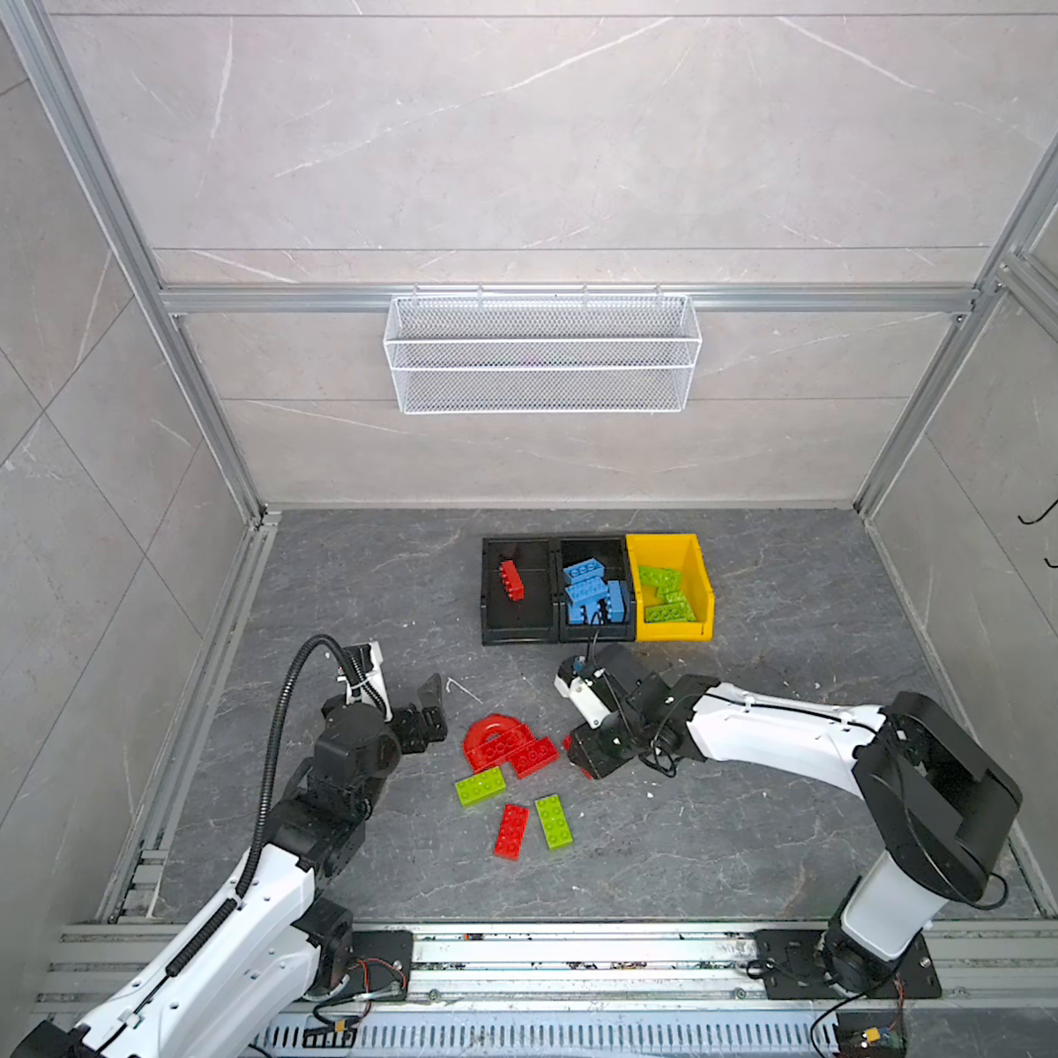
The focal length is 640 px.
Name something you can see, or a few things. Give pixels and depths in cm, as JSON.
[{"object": "yellow plastic bin", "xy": [673, 585], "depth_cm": 110.6}, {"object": "green lego", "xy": [662, 582], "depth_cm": 109.4}, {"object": "green lego", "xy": [672, 607], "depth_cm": 105.5}, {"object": "red lego", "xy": [512, 830], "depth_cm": 83.5}, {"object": "white wire mesh basket", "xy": [434, 365], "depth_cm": 95.6}, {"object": "green lego", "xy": [483, 786], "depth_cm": 87.4}]
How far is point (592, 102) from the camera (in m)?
0.757
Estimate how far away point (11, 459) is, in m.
0.695
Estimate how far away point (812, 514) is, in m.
1.233
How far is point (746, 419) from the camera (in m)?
1.112
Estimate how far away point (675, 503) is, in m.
1.255
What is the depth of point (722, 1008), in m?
0.729
